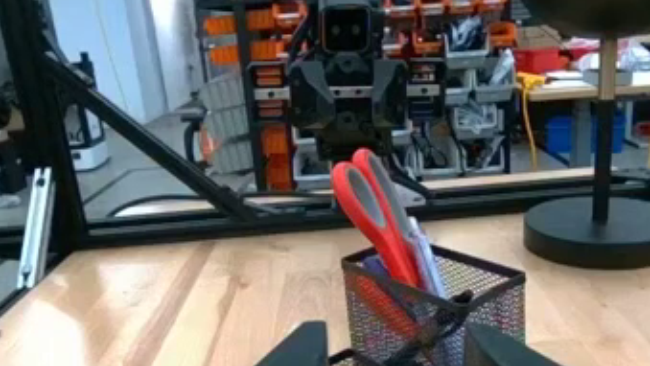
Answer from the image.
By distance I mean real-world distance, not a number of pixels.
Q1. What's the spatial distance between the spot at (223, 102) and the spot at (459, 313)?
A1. 2662 millimetres

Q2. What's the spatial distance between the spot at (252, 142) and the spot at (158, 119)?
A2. 2881 millimetres

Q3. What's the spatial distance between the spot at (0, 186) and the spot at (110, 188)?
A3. 861 millimetres

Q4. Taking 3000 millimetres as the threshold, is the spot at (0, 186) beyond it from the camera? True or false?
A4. True

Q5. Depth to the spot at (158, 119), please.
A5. 5385 millimetres

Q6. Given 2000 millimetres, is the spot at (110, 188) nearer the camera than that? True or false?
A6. False

